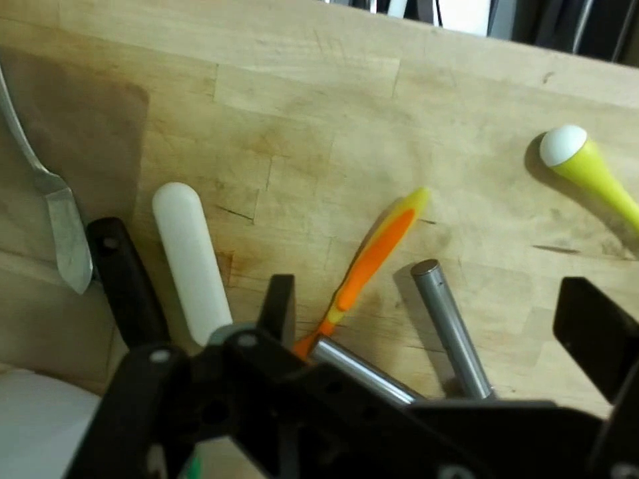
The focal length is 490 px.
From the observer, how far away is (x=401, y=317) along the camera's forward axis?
34.3cm

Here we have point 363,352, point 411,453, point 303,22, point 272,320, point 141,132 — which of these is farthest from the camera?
point 363,352

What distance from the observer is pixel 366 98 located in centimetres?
29.9

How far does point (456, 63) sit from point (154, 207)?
0.20m

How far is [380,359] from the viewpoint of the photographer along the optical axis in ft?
1.16

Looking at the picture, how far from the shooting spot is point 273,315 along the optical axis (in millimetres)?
129

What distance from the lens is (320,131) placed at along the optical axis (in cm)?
30.5

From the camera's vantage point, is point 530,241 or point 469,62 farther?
point 530,241

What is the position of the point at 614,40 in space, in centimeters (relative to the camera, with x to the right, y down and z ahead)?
(25.9, -17.5, 42.5)

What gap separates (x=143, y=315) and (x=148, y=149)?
0.11m

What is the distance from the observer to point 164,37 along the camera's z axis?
11.45 inches

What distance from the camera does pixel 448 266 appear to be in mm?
331

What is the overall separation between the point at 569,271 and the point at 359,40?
20.7cm

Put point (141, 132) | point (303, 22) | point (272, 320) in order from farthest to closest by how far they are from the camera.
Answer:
point (141, 132), point (303, 22), point (272, 320)

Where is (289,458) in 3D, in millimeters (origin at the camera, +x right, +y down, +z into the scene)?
(-6, 44, 99)

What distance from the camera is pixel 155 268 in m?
0.33

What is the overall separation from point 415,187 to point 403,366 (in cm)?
13.2

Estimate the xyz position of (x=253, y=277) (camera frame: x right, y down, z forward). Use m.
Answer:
(-0.045, 0.026, 0.335)

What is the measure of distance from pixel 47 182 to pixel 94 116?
0.05m

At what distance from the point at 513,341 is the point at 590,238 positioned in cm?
8.9

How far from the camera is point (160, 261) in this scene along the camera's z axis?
1.091 ft

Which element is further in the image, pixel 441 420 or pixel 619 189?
pixel 619 189

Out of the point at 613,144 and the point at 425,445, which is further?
the point at 613,144
